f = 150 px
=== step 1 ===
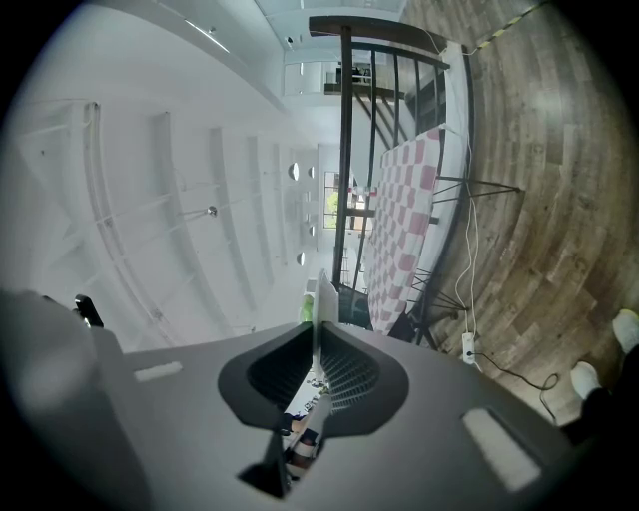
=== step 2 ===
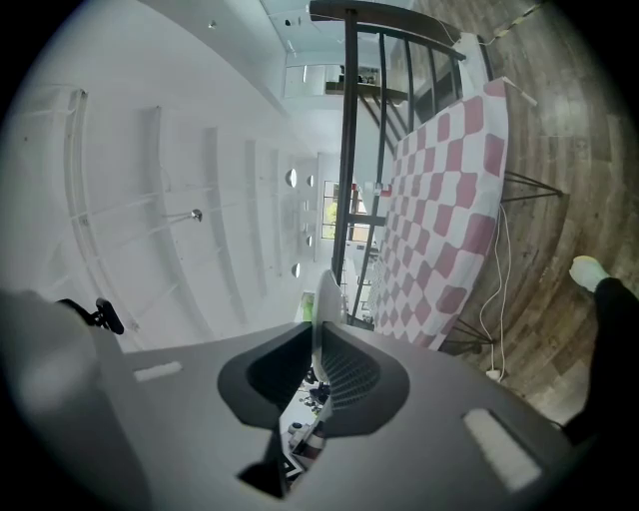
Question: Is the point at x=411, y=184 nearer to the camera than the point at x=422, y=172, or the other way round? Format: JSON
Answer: {"result": "point at x=422, y=172"}

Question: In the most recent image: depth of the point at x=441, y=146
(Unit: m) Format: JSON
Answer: {"result_m": 0.324}

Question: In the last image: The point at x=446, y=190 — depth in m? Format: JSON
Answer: {"result_m": 0.331}

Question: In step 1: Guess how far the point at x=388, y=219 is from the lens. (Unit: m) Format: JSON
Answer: {"result_m": 0.830}

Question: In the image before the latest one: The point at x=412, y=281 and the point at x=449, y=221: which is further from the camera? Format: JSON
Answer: {"result": "point at x=449, y=221"}

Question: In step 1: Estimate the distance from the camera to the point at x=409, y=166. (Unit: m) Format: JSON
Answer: {"result_m": 0.545}

